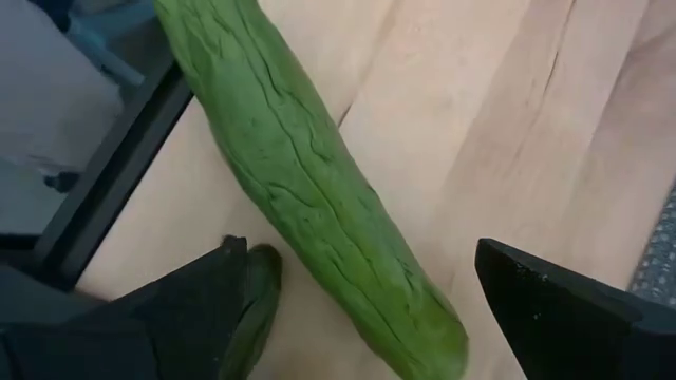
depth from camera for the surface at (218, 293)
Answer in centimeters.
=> 8cm
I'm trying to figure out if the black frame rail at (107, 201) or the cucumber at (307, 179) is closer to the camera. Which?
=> the cucumber
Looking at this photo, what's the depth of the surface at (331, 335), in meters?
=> 0.12m
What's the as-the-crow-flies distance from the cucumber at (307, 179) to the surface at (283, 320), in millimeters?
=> 54mm
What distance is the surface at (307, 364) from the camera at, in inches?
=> 5in
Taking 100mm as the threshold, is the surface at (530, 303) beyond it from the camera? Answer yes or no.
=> no
